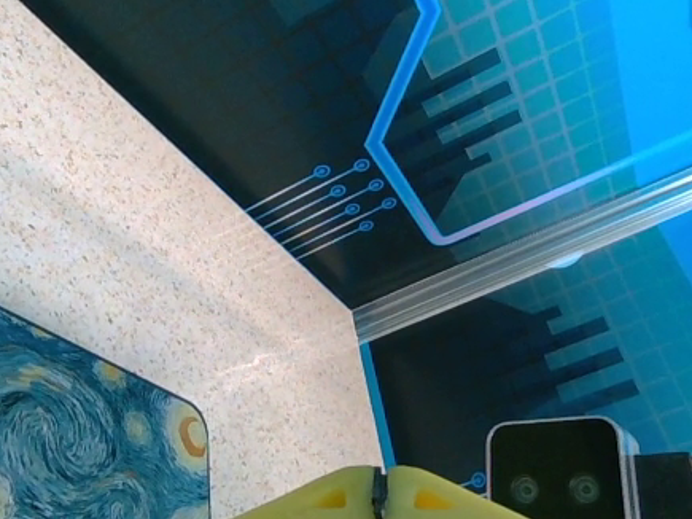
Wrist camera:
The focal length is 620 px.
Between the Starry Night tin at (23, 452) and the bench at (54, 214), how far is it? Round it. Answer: My estimate is 8 inches.
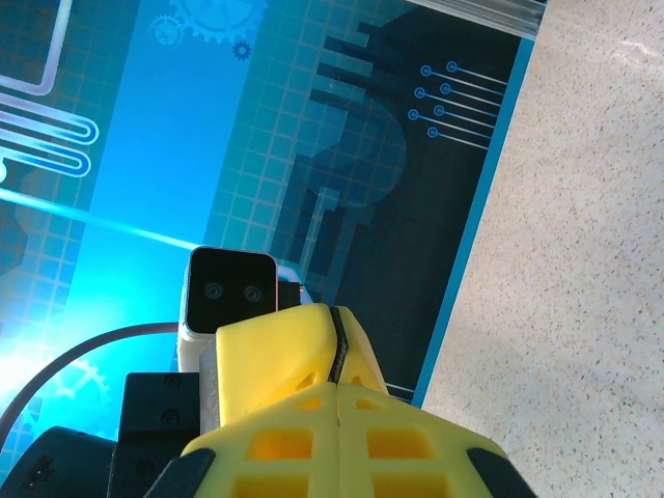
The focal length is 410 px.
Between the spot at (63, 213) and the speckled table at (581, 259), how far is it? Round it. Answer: My estimate is 28 inches.
